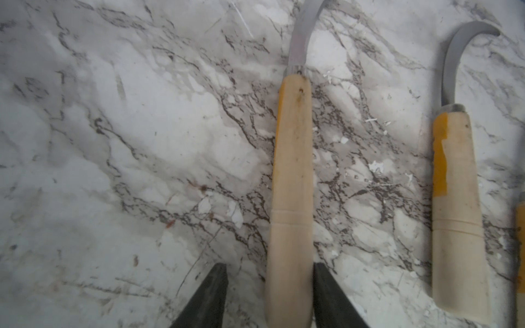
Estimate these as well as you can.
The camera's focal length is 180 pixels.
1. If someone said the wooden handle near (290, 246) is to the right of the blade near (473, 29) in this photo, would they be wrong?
Yes.
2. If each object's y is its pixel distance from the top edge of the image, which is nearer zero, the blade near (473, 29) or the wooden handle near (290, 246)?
The blade.
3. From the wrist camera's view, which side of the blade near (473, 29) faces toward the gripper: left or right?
Left.
